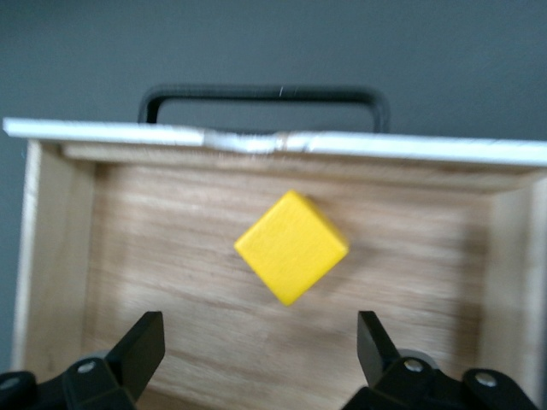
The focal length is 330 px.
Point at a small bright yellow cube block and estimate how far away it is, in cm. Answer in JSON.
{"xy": [293, 245], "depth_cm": 18.9}
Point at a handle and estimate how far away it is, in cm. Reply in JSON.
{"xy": [367, 97], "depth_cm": 20.0}
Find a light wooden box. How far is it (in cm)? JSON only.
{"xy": [135, 215], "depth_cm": 26.0}
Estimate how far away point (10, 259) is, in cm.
41.7
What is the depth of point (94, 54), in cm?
37.7
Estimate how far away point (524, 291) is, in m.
0.170
